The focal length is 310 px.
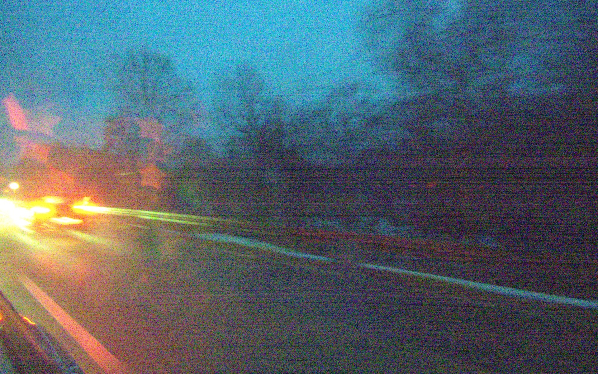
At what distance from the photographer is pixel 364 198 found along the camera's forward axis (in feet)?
83.2

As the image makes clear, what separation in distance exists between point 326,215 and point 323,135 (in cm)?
1199

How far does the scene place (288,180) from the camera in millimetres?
34364

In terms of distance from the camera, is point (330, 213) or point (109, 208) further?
point (330, 213)

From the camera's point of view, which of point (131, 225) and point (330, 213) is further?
point (330, 213)

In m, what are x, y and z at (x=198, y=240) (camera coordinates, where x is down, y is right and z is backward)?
(4.17, -7.57, -24.57)

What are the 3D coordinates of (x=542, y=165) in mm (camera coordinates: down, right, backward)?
(-1284, 15743, -19718)

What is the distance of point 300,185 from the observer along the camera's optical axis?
109ft

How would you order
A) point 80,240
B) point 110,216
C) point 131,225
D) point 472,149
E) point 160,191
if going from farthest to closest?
1. point 160,191
2. point 472,149
3. point 131,225
4. point 110,216
5. point 80,240

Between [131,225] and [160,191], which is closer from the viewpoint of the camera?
[131,225]

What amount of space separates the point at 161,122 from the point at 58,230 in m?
38.1

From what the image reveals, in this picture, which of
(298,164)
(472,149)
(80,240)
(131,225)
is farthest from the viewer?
(298,164)

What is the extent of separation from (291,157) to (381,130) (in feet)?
39.9

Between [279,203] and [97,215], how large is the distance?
84.0ft

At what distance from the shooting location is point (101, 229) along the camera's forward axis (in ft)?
29.4

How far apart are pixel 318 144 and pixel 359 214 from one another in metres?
11.3

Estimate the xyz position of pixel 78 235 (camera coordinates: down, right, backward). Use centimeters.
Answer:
(134, -599, -862)

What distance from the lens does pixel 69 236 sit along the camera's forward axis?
8.49m

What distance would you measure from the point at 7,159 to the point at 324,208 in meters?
35.1

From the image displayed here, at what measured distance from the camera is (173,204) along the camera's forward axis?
5031cm

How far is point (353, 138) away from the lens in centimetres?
4032

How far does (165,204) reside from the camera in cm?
5294

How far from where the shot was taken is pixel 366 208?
24.2m
